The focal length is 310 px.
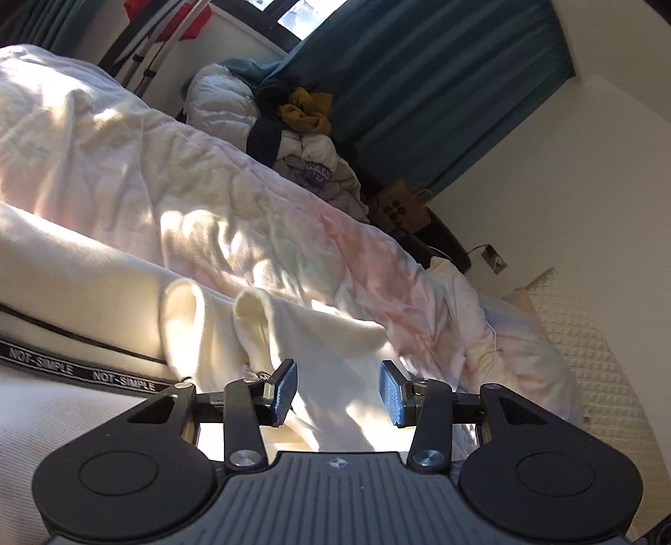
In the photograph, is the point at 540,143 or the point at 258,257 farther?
the point at 540,143

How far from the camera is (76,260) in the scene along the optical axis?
13.4 centimetres

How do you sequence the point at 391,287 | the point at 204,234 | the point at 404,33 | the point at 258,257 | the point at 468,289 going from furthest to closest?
1. the point at 404,33
2. the point at 468,289
3. the point at 391,287
4. the point at 258,257
5. the point at 204,234

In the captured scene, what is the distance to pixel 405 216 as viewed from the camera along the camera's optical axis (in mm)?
1682

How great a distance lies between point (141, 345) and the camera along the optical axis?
0.167m

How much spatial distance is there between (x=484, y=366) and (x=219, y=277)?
2.320 feet

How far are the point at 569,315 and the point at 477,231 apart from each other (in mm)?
778

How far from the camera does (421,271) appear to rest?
773 millimetres

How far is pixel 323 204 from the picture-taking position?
1.856 feet

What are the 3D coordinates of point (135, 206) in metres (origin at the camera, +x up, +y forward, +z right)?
(0.084, 0.253, -0.203)

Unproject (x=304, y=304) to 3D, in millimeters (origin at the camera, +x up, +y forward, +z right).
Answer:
(-16, 396, -44)

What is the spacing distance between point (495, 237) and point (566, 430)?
73.20 inches

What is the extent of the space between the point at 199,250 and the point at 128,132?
18.9 cm

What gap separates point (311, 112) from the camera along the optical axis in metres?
1.054

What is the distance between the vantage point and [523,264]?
59.26 inches

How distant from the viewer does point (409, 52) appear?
1.209 m

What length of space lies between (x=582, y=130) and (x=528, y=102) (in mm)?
430

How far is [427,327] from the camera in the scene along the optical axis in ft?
2.031

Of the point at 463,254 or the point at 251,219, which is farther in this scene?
the point at 463,254

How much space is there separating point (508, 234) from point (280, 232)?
1612mm

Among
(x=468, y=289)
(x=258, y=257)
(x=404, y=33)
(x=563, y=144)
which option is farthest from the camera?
(x=563, y=144)

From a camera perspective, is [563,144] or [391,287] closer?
[391,287]

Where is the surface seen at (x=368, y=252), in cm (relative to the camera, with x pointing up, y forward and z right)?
(7.8, 61.4, 5.7)
